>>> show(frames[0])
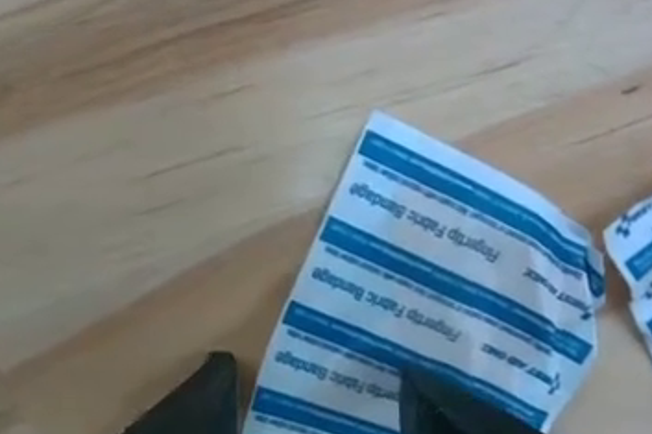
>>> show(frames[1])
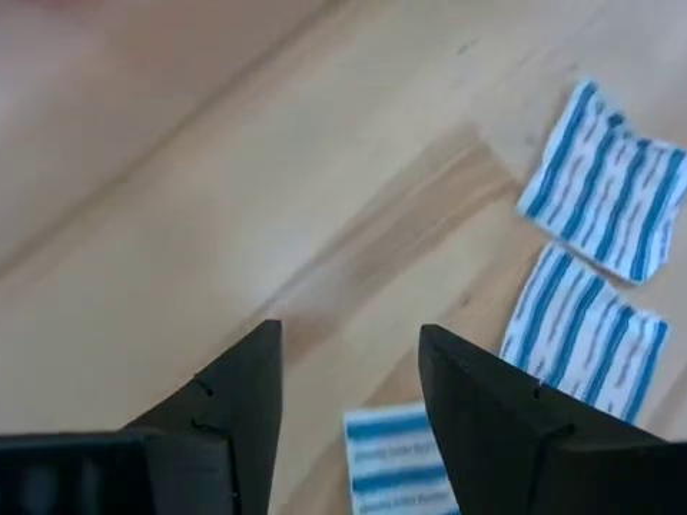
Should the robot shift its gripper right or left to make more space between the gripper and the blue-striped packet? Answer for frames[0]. Left.
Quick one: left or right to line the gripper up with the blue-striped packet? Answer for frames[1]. Right.
